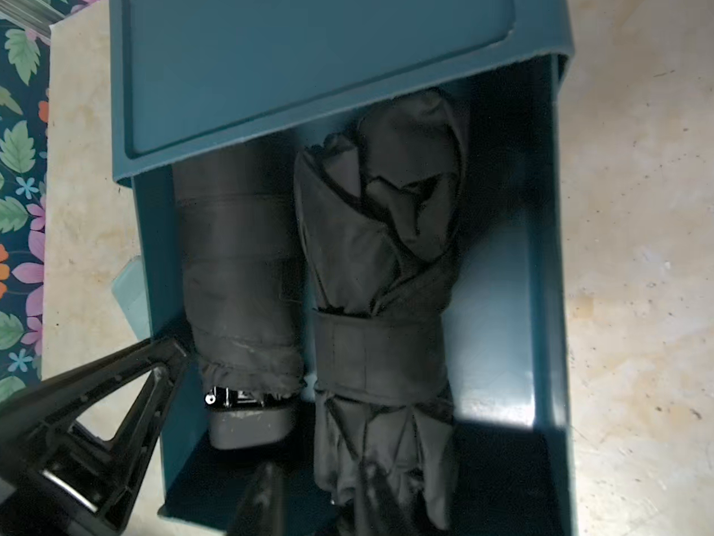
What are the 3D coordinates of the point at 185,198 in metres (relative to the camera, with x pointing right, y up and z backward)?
(-0.082, 0.031, -0.171)

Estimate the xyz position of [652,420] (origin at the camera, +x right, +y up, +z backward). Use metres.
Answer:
(0.199, -0.098, -0.294)

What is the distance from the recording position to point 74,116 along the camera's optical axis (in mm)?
511

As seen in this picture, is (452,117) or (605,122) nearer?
(452,117)

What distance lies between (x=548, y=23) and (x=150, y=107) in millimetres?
148

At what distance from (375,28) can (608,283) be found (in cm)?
26.1

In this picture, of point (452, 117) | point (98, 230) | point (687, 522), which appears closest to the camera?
point (452, 117)

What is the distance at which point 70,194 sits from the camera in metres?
0.503

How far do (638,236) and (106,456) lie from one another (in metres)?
0.352

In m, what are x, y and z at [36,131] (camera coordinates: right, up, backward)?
(-0.513, 0.204, -0.537)

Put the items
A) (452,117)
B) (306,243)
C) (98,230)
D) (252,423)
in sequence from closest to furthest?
(452,117) → (306,243) → (252,423) → (98,230)

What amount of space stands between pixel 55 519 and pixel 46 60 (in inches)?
27.94

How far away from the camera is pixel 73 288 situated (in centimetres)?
49.1

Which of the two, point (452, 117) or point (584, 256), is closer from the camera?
point (452, 117)

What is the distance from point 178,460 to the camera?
0.193 meters

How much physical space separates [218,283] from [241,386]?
5.0 cm

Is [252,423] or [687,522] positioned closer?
[252,423]

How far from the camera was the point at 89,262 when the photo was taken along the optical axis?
0.482m

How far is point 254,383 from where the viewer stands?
18.4cm

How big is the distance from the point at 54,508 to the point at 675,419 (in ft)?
1.189

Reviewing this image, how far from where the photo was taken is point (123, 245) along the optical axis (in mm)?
462

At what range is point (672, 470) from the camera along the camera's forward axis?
0.290 meters

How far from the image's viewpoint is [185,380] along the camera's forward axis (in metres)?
0.193
